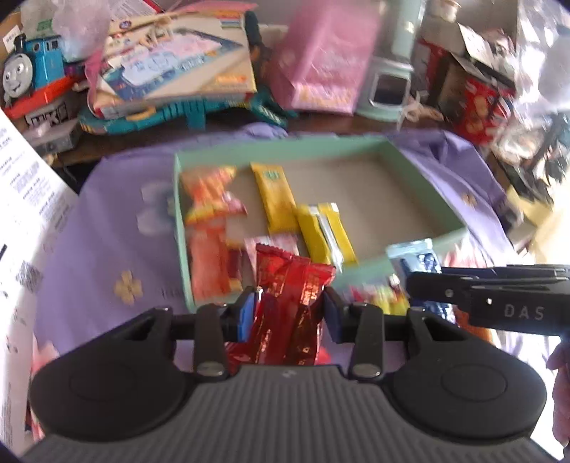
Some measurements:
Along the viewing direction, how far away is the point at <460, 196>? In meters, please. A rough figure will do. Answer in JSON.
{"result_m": 0.48}
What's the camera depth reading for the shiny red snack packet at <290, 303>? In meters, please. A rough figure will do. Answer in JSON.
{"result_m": 0.14}
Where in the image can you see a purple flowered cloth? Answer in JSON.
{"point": [107, 221]}
